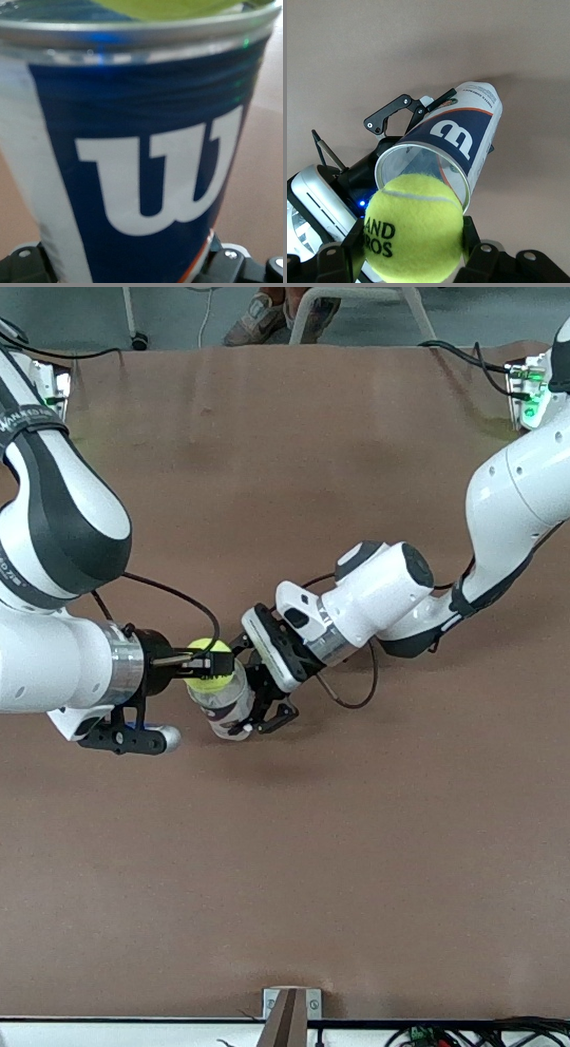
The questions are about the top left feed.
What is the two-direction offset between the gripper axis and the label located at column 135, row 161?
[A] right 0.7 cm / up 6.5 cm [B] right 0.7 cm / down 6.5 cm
[A]

